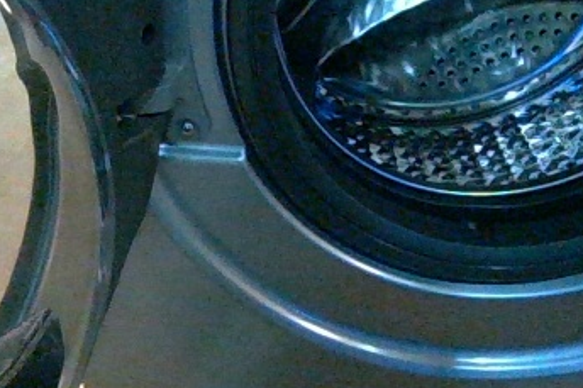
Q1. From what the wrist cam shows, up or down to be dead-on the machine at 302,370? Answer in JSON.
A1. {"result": "down"}

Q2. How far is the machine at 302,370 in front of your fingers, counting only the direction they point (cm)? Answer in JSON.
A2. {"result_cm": 32.0}

